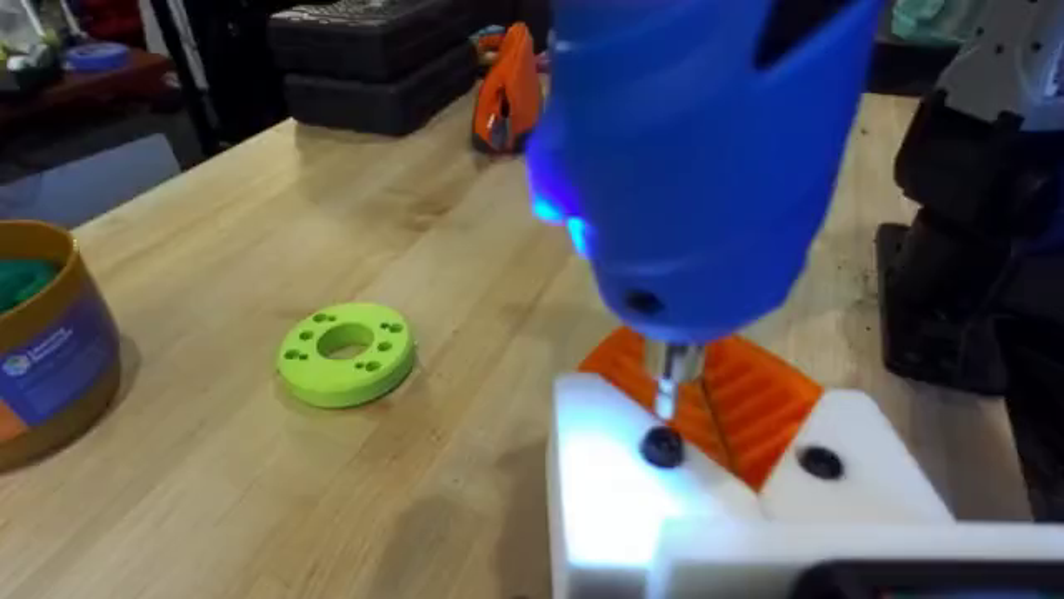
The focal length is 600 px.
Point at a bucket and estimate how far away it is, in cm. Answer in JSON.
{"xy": [50, 340], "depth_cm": 33.1}
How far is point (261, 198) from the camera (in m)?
0.61
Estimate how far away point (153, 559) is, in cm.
30.6
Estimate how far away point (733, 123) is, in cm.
7.4
